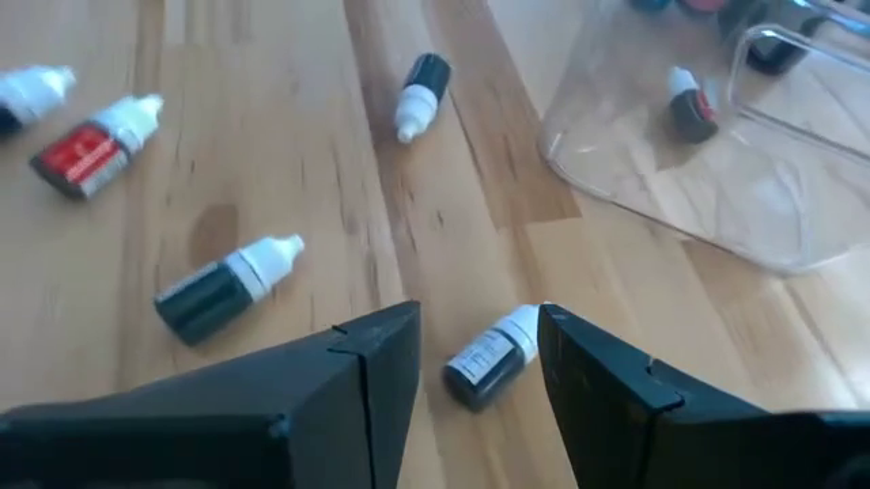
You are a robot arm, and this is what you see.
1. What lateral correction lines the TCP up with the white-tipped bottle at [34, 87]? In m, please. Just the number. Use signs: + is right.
-0.165
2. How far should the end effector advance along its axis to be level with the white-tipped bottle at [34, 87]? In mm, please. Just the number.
79
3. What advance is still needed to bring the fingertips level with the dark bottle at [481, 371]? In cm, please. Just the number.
2.1
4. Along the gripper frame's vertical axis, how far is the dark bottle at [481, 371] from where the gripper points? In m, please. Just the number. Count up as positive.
-0.030
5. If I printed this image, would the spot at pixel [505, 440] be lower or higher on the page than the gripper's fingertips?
lower
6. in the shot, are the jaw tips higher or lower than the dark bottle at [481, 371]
higher
